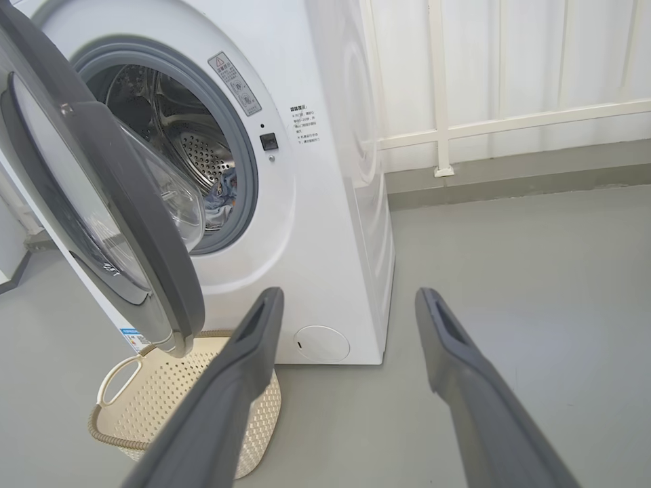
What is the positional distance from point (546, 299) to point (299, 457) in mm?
570

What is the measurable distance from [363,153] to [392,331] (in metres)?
0.37

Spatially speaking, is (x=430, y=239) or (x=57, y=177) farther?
(x=430, y=239)

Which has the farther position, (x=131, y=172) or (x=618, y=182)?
(x=618, y=182)

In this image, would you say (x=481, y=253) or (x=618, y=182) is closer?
(x=481, y=253)

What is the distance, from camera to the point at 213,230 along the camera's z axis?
0.63m

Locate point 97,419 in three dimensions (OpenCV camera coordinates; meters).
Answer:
(-0.367, 0.283, 0.540)

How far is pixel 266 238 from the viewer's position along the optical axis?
537 millimetres

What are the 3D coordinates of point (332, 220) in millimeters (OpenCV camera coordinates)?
(10, -33, 473)

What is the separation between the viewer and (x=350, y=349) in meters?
0.60

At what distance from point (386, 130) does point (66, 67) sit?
3.251ft

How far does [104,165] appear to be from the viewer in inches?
9.86

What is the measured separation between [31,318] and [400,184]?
4.547 ft

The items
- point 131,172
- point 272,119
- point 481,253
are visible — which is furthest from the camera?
point 481,253

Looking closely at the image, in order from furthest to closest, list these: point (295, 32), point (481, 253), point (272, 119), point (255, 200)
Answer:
1. point (481, 253)
2. point (255, 200)
3. point (272, 119)
4. point (295, 32)

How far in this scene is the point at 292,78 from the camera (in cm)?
38.8

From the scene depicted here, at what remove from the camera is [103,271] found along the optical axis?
0.57 meters

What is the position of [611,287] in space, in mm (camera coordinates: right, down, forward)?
(593, 91, 659)

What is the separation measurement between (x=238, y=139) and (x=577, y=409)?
0.62 m

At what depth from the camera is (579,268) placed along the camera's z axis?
73.5cm

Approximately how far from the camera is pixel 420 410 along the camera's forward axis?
0.53m

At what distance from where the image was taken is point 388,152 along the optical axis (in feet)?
3.89

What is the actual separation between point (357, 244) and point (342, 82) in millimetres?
231
